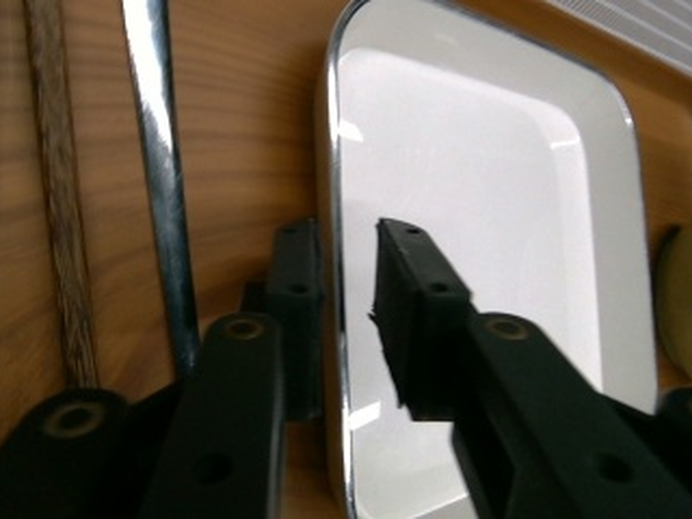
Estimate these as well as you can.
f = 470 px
What's the range from the camera to the surface at (215, 63)? No need to be exact. Spell it out.
one hundred eight millimetres
From this vantage point, how far off is the surface at (528, 117)? No need to be exact. Spell it out.
one hundred eighty millimetres
How much distance separates the camera from the surface at (74, 135)? No need to be exact. Spell it out.
eighty-nine millimetres
quick q: the surface at (94, 35) under 40 millimetres from the cam? True or false?
false
what is distance of the surface at (284, 61) to the camera
No need to be exact. Spell it out.
one hundred nineteen millimetres
Camera-to-surface at (267, 111) range? No need to be exact. Spell it out.
one hundred sixteen millimetres
The surface at (16, 113) — depth? No need to be exact. Spell it out.
eighty-five millimetres
Measure how far the surface at (284, 61) and the surface at (16, 113) are from each other. No need to be exact. Spell it out.
sixty-three millimetres
